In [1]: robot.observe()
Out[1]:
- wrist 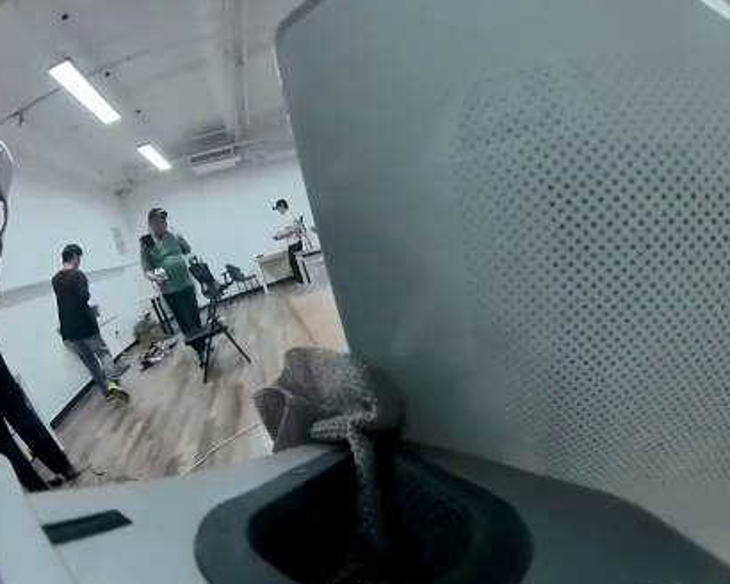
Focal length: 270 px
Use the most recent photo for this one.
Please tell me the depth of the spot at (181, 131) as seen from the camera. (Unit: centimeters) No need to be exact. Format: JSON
{"value_cm": 395}
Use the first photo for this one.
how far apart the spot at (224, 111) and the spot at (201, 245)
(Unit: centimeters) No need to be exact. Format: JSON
{"value_cm": 266}
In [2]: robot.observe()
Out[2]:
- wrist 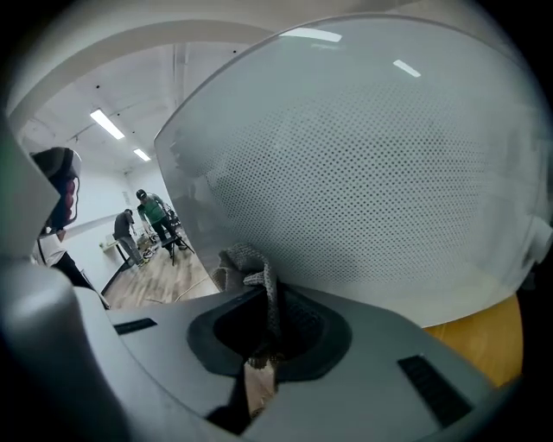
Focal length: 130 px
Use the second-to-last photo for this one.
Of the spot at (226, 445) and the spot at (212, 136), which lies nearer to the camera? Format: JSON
{"value": "spot at (226, 445)"}
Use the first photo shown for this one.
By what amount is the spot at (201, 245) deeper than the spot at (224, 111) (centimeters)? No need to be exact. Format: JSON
{"value_cm": 130}
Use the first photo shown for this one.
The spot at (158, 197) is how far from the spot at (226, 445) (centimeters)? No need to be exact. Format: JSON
{"value_cm": 569}
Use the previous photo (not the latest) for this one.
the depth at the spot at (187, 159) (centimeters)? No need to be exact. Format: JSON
{"value_cm": 459}
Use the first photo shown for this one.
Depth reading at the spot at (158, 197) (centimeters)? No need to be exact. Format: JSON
{"value_cm": 476}
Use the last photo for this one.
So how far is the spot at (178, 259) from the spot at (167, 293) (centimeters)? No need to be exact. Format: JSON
{"value_cm": 99}
